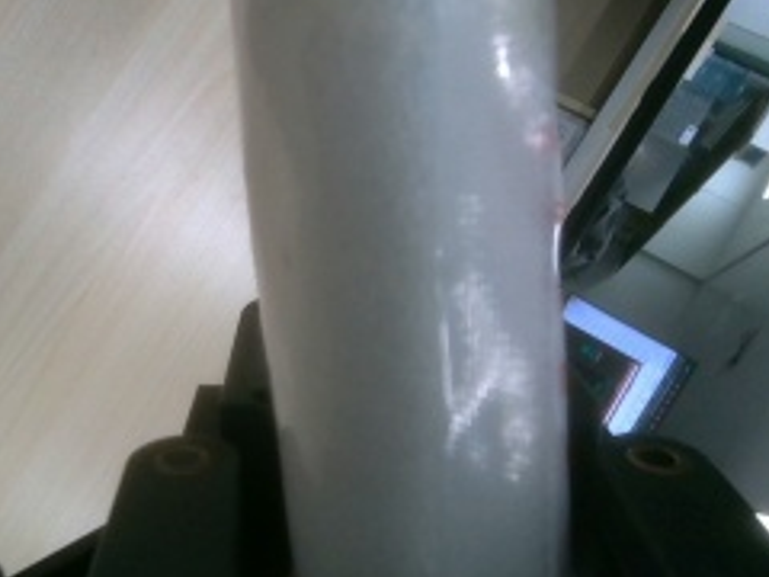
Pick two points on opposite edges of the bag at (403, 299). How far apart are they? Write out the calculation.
Physical span ≈ 2.9 cm
Edge pixels: (261, 308), (559, 291)
Span in the image = √((559 - 261)² + (308 - 291)²) = 298 px
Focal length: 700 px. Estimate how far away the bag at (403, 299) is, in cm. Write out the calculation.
Depth = focal length · physical span / span in the image = 700 · 2.9 / 298 = 6.8 cm
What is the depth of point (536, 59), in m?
0.06
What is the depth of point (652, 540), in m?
0.06
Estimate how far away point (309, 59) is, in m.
0.06
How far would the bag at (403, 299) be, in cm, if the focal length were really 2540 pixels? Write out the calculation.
Depth = focal length · physical span / span in the image = 2540 · 2.9 / 298 = 24.7 cm
